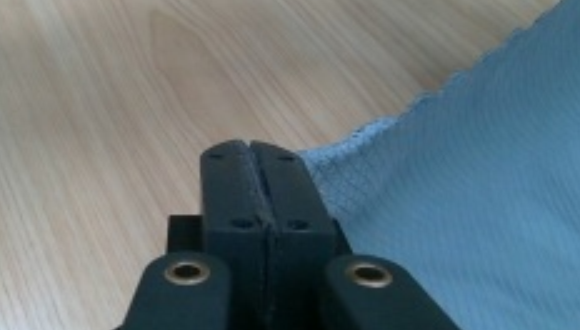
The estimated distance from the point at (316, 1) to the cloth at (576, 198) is 0.13 m.
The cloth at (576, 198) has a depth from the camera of 0.20 m.
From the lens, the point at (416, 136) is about 0.20 m away.
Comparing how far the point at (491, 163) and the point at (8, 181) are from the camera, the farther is the point at (491, 163).
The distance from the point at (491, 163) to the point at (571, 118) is 0.04 m.
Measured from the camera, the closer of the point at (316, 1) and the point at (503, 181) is the point at (503, 181).
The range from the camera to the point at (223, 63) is 0.21 m.
